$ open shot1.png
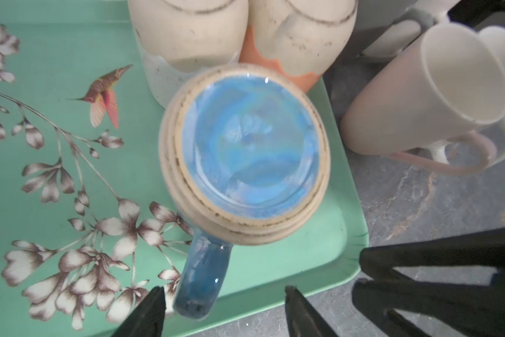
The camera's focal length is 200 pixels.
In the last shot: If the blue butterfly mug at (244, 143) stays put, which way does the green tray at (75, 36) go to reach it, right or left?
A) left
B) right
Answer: B)
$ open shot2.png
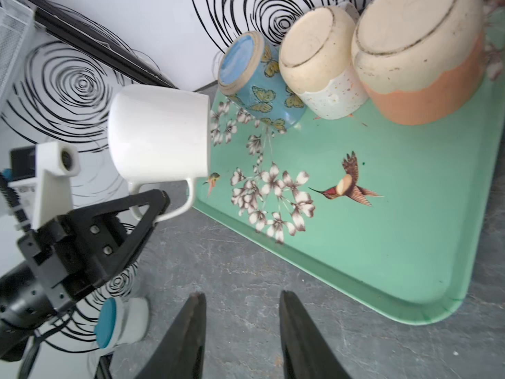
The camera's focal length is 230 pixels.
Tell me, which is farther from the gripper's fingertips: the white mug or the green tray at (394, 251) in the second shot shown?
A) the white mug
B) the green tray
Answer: B)
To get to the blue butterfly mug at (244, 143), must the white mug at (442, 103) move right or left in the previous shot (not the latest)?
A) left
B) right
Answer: A)
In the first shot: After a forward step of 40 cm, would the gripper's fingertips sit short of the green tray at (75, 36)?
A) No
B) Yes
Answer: A)
